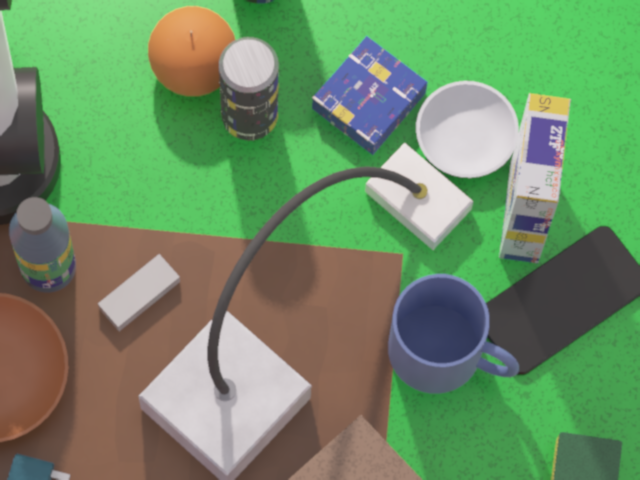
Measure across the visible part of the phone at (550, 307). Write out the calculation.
Actual span ~ 15.3 cm
Opposite edges: (496, 345), (630, 253)
Span in the image = sqrt((630 - 496)**2 + (345 - 253)**2) = 163 px
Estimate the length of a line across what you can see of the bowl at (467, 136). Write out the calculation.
Actual span ~ 9.1 cm
Opposite edges: (467, 81), (467, 176)
Span in the image = 176 - 81 = 95 px
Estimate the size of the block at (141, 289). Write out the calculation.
Actual span ~ 7.3 cm
Opposite edges: (108, 317), (170, 267)
Span in the image = sqrt((170 - 108)**2 + (317 - 267)**2) = 80 px
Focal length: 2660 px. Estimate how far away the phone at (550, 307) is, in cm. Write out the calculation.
Depth = focal length * actual span / span in the image = 2660 * 15.3 / 163 = 249.7 cm
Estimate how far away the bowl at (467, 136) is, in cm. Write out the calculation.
Depth = focal length * actual span / span in the image = 2660 * 9.1 / 95 = 254.8 cm
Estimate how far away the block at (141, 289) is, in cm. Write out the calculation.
Depth = focal length * actual span / span in the image = 2660 * 7.3 / 80 = 242.7 cm
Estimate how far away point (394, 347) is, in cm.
236.0
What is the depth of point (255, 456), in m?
2.38
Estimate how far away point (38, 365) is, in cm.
240.4
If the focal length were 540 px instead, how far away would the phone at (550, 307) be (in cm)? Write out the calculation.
Depth = focal length * actual span / span in the image = 540 * 15.3 / 163 = 50.7 cm
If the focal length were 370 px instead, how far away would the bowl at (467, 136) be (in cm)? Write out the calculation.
Depth = focal length * actual span / span in the image = 370 * 9.1 / 95 = 35.4 cm
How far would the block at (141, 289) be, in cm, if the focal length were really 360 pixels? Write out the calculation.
Depth = focal length * actual span / span in the image = 360 * 7.3 / 80 = 32.9 cm
